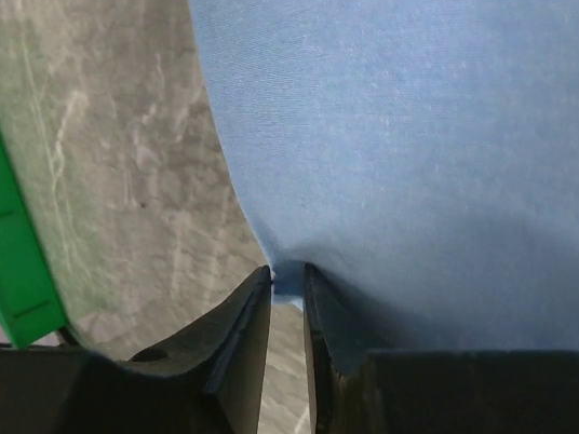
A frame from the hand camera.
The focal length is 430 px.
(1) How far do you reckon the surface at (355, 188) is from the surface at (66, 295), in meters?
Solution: 0.47 m
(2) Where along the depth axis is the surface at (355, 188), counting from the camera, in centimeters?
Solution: 12 cm
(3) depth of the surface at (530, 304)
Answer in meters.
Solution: 0.10 m
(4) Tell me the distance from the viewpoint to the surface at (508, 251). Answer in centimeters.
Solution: 10 cm
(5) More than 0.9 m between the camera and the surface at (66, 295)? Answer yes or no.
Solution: no
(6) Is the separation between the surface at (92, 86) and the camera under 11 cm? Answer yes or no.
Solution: no
